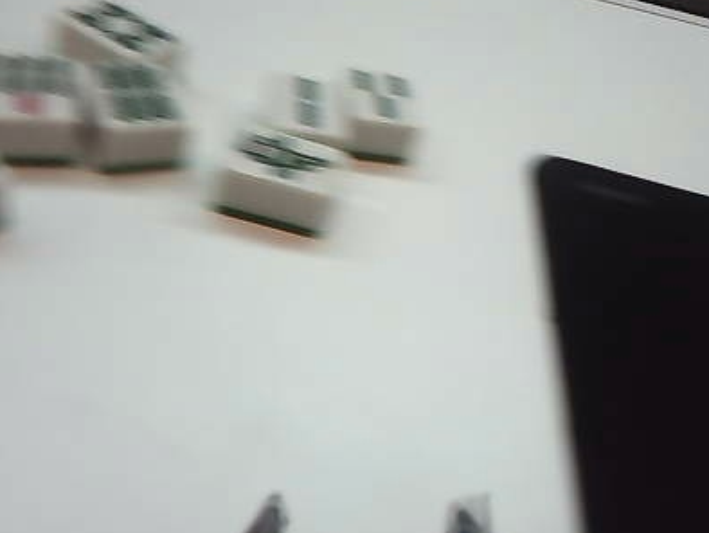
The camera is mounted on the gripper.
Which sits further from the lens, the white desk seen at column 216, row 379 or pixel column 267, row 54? Pixel column 267, row 54.
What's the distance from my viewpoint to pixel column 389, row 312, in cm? About 30.2 cm.
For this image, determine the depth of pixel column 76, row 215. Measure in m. About 0.301 m.
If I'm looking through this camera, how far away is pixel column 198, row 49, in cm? About 40.5 cm.
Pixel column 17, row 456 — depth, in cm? About 23.0 cm.
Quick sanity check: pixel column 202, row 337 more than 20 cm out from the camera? Yes.
